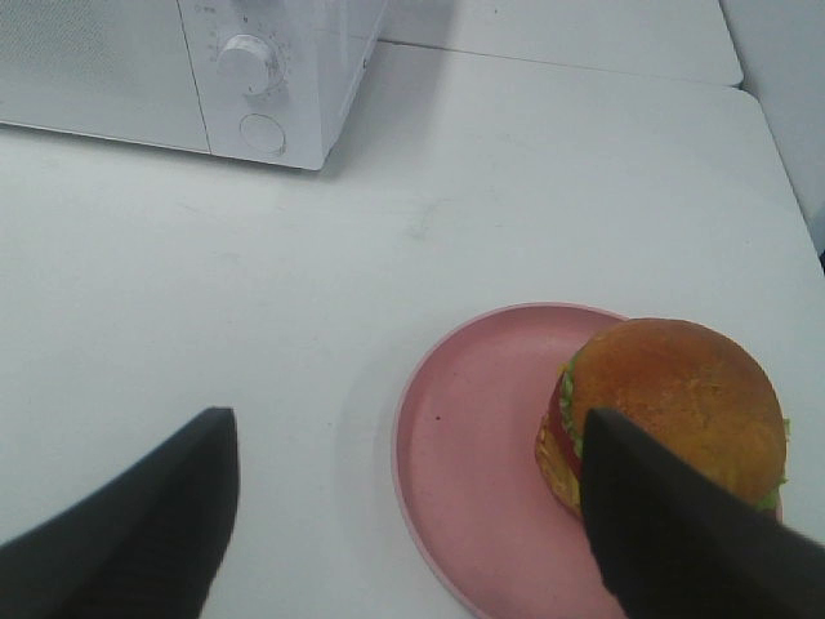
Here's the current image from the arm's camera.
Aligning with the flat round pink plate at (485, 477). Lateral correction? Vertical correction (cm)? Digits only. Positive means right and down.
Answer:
(4.6, 16.2)
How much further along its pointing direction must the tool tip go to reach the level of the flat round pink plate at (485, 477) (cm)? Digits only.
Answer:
20.3
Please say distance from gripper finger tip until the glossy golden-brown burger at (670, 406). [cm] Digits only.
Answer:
22.0
